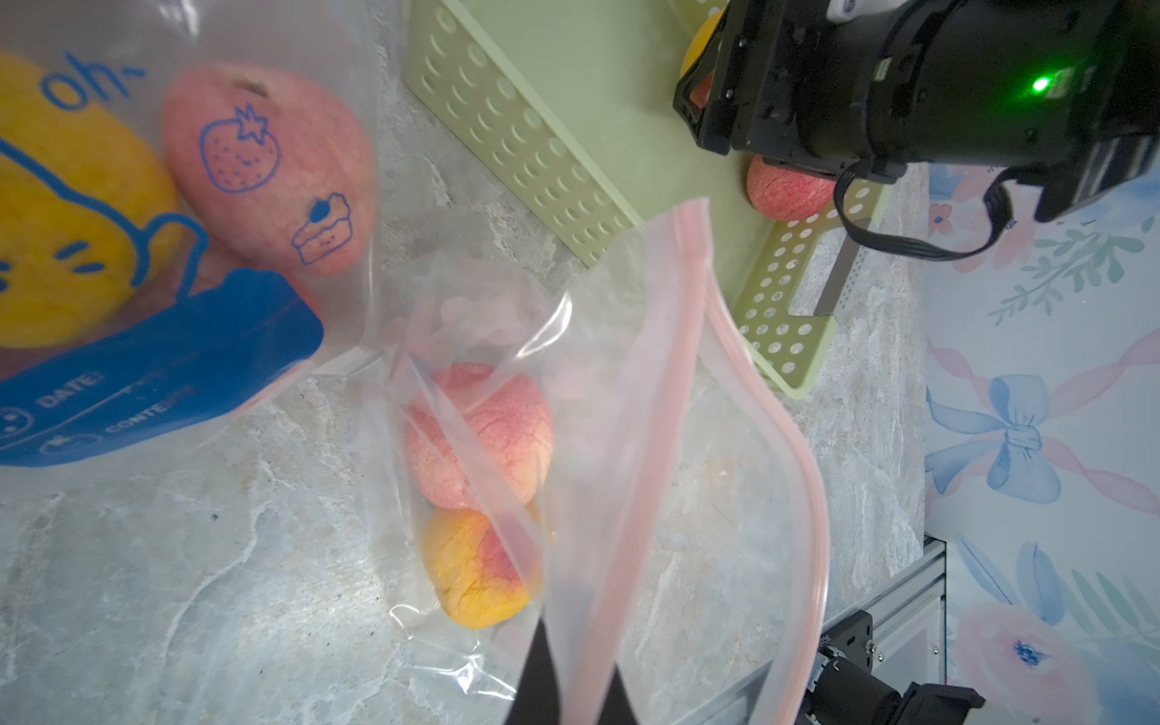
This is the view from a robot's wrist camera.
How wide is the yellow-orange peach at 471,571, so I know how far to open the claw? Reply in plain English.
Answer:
In reality, the yellow-orange peach at 471,571 is 3.5cm wide.
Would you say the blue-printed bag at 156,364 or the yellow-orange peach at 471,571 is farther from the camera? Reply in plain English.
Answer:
From the camera's viewpoint, the farther of the blue-printed bag at 156,364 and the yellow-orange peach at 471,571 is the yellow-orange peach.
